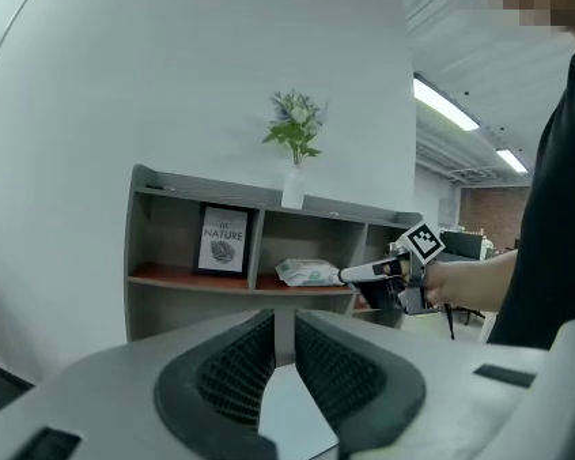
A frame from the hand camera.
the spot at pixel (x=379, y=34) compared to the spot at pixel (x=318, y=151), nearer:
the spot at pixel (x=318, y=151)
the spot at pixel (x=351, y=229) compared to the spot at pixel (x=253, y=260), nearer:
the spot at pixel (x=253, y=260)
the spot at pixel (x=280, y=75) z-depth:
58.2 centimetres
